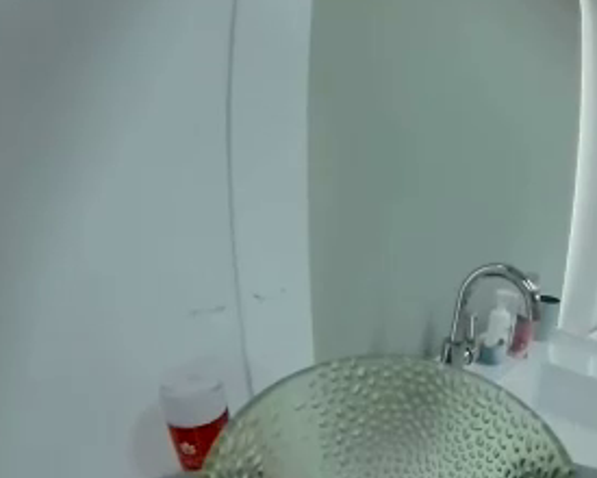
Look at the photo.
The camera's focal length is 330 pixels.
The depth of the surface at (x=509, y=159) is 92.2cm.
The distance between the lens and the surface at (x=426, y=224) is 75.9cm.
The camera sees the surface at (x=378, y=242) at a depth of 69.4cm.
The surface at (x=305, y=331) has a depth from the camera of 43.5cm.
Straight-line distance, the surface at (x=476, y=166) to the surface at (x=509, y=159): 20.0cm.
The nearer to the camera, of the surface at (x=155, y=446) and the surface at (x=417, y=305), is the surface at (x=155, y=446).
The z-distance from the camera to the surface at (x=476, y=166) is 84.0cm.
